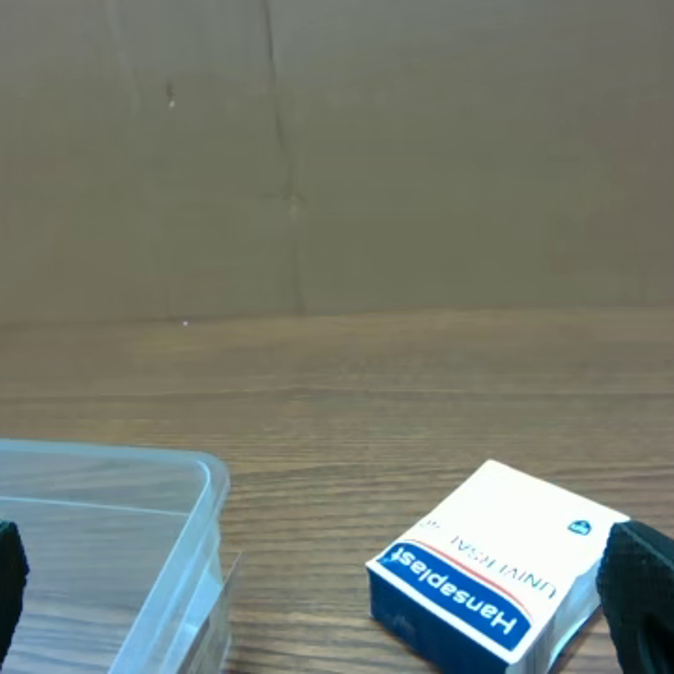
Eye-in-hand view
Question: Side of the white Hansaplast box at pixel [485, 598] with respect to the end effector: left or right?
Answer: right

Question: Please tell me if, in the camera image, the end effector must shift up or down to be aimed at the white Hansaplast box at pixel [485, 598].
Answer: down

Question: Along the direction of approach, how far does the white Hansaplast box at pixel [485, 598] lie ahead of the tips? In centimetres, please. Just the number.
Answer: 12.0

